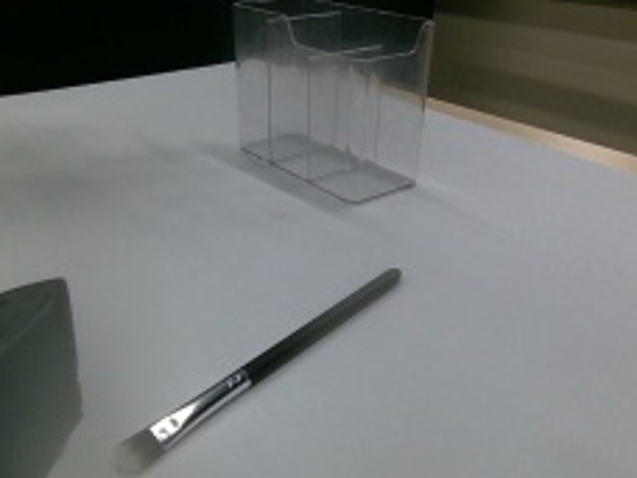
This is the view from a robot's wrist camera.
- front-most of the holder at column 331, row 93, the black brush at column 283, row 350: the black brush
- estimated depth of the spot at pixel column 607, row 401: 21.8 cm
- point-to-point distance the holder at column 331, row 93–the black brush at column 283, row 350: 16.8 cm
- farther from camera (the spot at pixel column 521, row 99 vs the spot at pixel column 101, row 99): the spot at pixel column 521, row 99
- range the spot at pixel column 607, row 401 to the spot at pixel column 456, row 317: 6.9 cm
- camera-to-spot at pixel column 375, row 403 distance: 21.5 cm
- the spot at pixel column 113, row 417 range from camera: 20.8 cm
